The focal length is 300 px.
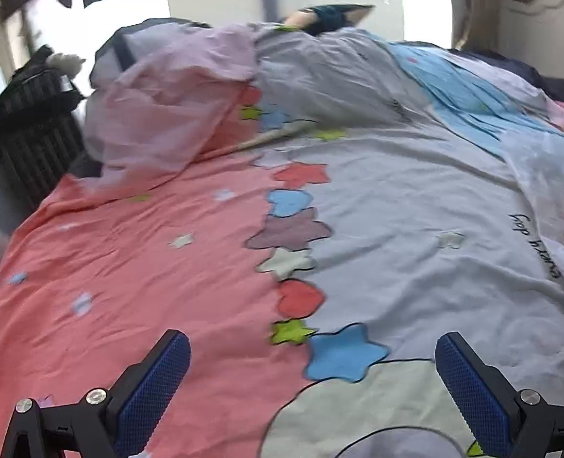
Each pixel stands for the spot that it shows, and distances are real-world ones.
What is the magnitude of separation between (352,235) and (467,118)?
1.592 feet

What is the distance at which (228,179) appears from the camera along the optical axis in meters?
0.46

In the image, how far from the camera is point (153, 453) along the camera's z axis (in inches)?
6.81

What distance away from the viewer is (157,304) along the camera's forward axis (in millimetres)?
286

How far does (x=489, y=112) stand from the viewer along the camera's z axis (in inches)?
22.90

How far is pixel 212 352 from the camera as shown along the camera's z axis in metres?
0.24

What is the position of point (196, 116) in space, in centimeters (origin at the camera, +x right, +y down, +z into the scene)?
(-15.5, -20.0, 49.4)

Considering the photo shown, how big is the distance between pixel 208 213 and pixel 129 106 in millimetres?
274

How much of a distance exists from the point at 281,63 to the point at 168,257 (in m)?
0.44

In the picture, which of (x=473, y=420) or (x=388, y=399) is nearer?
(x=473, y=420)

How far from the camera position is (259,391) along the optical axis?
21.1 centimetres

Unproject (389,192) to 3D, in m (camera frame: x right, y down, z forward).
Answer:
(0.141, -0.049, 0.376)

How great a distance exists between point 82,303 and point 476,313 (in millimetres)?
438

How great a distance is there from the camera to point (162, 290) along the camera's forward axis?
0.30m

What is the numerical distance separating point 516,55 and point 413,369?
72.60 inches

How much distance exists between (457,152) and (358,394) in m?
0.44

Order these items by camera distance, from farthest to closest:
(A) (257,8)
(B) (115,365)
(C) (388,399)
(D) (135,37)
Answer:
1. (A) (257,8)
2. (D) (135,37)
3. (B) (115,365)
4. (C) (388,399)

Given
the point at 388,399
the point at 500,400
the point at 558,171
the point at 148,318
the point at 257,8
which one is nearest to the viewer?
the point at 500,400

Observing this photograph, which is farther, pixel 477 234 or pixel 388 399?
pixel 477 234

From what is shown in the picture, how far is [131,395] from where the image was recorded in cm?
6.7

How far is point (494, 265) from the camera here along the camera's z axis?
247mm

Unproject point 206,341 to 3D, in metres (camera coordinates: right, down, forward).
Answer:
(-0.068, 0.097, 0.243)
